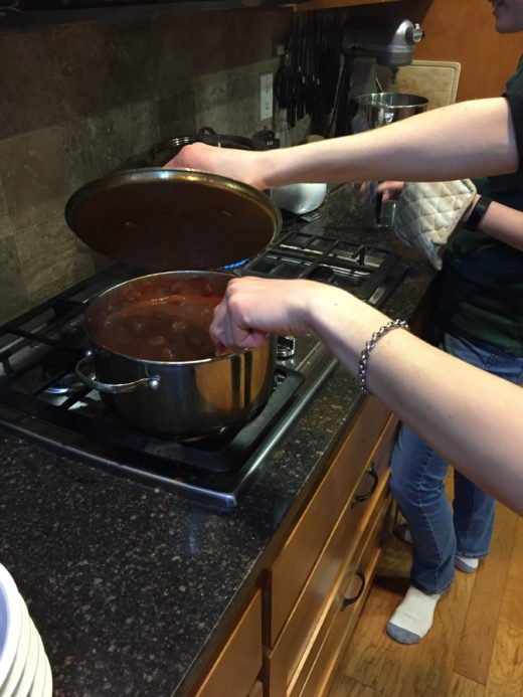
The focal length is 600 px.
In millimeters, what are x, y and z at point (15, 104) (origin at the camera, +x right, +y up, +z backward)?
(-381, 379, -925)

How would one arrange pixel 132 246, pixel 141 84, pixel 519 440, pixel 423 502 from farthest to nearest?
pixel 423 502 → pixel 141 84 → pixel 132 246 → pixel 519 440

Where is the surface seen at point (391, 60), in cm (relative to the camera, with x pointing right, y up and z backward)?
(39, 86, -179)

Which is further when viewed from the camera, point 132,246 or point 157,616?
point 132,246

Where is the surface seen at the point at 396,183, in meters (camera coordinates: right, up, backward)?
(0.31, 0.38, -1.36)

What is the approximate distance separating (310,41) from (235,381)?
1426mm

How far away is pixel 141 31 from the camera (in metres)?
1.14

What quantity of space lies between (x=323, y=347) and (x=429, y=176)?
315 millimetres

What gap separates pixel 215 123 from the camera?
145 cm

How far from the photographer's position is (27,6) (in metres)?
0.59

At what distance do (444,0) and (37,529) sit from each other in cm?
198

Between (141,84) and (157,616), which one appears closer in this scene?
(157,616)

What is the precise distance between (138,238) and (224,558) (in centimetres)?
48

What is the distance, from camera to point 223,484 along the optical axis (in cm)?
70

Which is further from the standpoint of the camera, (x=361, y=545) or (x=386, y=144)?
(x=361, y=545)

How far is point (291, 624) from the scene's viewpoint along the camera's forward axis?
890 millimetres

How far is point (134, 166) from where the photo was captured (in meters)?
1.08

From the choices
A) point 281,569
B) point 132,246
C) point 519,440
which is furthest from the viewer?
point 132,246

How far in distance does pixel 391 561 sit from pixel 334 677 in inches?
15.8

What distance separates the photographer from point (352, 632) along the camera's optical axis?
149cm

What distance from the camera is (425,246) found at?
1.26 metres

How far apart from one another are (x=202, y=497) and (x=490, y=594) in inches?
49.5

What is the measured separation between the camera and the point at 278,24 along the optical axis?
1.60 metres
